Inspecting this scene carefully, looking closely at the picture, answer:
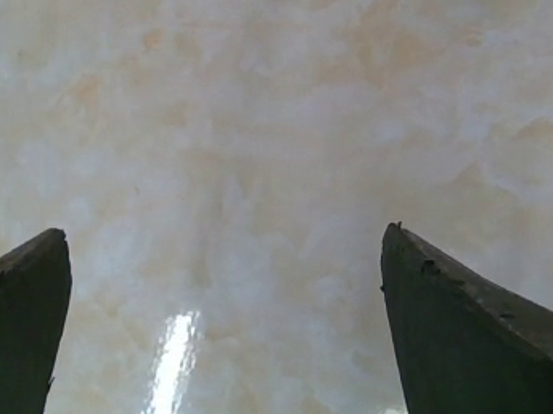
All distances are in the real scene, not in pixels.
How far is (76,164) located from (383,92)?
0.170 metres

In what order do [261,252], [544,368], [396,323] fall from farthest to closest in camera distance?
1. [261,252]
2. [396,323]
3. [544,368]

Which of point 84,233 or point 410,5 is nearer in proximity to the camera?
point 410,5

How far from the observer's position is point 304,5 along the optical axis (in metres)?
0.301

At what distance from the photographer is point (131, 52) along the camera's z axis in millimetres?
337

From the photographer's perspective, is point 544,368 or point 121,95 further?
point 121,95

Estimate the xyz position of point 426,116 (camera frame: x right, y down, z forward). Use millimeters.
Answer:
(64, -39, 270)

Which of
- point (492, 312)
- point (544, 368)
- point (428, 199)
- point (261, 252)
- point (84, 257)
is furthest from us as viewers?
point (84, 257)

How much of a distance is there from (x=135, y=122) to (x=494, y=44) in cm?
17.9

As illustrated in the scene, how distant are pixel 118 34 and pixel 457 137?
0.636 feet

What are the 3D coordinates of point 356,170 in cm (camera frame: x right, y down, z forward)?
(3.5, -1.6, 27.8)

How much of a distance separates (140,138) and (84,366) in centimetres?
11.8

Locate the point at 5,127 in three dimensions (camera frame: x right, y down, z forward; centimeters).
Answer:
(-16.1, -4.7, 36.4)

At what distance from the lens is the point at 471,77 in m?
0.266

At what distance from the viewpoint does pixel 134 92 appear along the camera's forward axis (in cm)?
33.2

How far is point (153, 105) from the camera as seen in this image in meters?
0.325

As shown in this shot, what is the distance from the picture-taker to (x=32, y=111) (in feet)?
1.174

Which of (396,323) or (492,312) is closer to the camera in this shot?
(492,312)

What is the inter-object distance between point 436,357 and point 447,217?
154 mm

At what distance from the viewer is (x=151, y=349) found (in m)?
0.302

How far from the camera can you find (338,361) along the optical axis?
0.268 meters

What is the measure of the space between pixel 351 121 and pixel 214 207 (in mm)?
76

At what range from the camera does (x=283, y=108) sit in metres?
0.296
